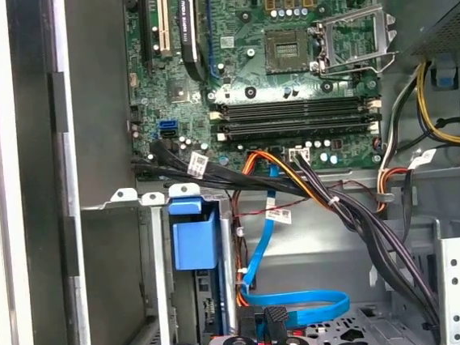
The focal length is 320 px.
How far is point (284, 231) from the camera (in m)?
0.34
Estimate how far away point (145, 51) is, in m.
0.31
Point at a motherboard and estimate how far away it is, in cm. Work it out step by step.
Pixel: (234, 77)
Endpoints: (128, 85), (378, 85)
Size in the image = 378 − 128 = 250 px
Real size ≈ 24.7 cm
Depth = focal length × real size / size in the image = 320 × 24.7 / 250 = 31.6 cm
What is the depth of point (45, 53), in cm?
16.5
